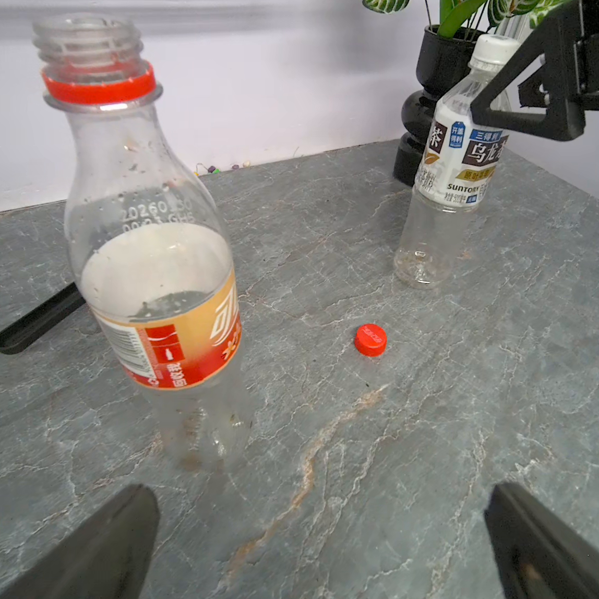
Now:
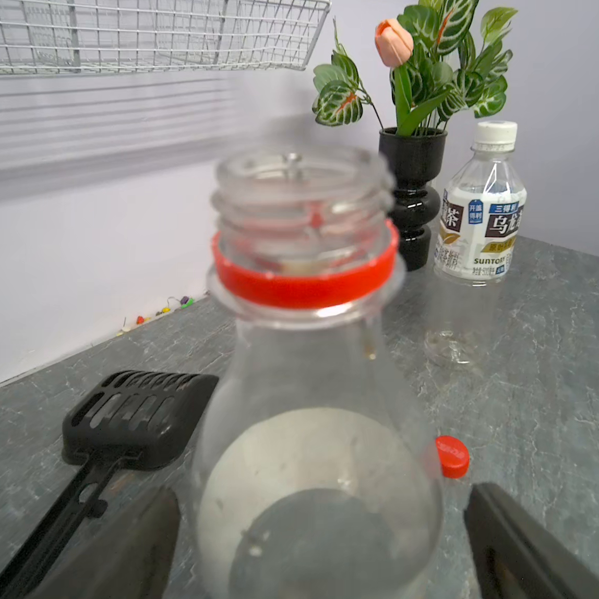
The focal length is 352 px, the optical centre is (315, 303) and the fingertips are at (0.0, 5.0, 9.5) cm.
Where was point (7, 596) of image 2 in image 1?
[32, 327]
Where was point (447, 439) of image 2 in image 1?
[374, 327]
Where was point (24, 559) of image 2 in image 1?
[46, 311]
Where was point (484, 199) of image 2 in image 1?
[467, 123]
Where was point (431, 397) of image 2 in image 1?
[382, 297]
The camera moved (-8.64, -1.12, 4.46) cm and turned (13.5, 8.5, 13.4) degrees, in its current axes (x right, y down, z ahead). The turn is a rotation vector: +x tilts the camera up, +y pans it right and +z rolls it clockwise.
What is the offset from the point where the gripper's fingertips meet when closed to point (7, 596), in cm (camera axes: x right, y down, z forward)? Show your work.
Same point in image 1: (32, 327)
Lens distortion: small, but non-square pixels can throw off triangulation
Depth by eye ≈ 19.2 cm
Right of the camera ≈ -16.9 cm
Down from the camera ≈ 15.0 cm
From the fingertips = (right, down, depth) - fingertips = (-16.9, 15.0, 19.2) - (0.0, 5.0, 9.5) = (-16.9, 10.0, 9.7) cm
Would the fingertips close on that exact spot? no
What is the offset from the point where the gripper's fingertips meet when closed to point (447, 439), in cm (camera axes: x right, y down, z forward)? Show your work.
Same point in image 1: (374, 327)
Lens distortion: small
Without the rotation = (374, 327) rotated by (-13.5, -8.5, -13.4) degrees = (337, 403)
Parallax in x = 337 - 447 = -110 px
Pixels from centre = 337 - 315 = 22 px
Depth = (focal length * move right - pixels from centre * move ahead) / parallax = (352 * (-8.64) - 22 * 4.46) / (-110) = (-3041.28 - 98.12) / (-110) = -3139.4 / (-110) = 28.5 cm
Right of the camera ≈ 10.7 cm
Down from the camera ≈ 10.3 cm
From the fingertips = (right, down, depth) - fingertips = (10.7, 10.3, 28.5) - (0.0, 5.0, 9.5) = (10.7, 5.3, 19.0) cm
Would the fingertips close on that exact spot? no
